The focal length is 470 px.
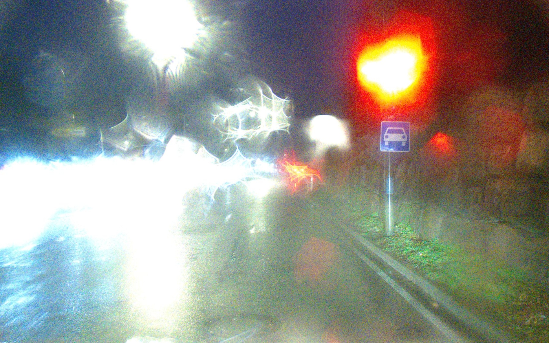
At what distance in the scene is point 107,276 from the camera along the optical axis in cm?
669

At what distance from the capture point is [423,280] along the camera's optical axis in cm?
650

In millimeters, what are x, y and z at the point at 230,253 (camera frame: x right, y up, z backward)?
(-799, -1426, -8542)

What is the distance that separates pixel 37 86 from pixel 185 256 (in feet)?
44.3

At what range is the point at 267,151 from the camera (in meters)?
70.7

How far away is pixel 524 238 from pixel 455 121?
4.26m

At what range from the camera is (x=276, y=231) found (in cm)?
1149

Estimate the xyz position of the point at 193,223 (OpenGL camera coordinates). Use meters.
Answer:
(-2.20, -1.36, -12.75)

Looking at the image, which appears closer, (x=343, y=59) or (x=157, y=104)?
(x=343, y=59)

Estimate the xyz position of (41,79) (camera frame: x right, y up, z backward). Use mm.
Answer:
(-9020, 3395, -18165)

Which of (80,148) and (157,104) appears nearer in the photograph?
(80,148)

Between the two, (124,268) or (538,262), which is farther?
(124,268)

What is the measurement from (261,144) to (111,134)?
5176cm

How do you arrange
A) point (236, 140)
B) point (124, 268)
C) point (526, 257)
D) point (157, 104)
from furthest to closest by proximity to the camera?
point (236, 140)
point (157, 104)
point (124, 268)
point (526, 257)

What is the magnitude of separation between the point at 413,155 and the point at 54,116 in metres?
14.7

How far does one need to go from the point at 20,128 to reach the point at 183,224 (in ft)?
31.0

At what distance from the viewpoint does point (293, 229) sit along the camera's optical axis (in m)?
11.9

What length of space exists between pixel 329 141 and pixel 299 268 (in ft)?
57.9

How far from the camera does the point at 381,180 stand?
976 cm

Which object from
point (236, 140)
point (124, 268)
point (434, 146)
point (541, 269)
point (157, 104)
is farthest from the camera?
point (236, 140)

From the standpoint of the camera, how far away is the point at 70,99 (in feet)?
61.1

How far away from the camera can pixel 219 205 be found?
62.8ft

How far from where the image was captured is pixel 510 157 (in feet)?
19.9
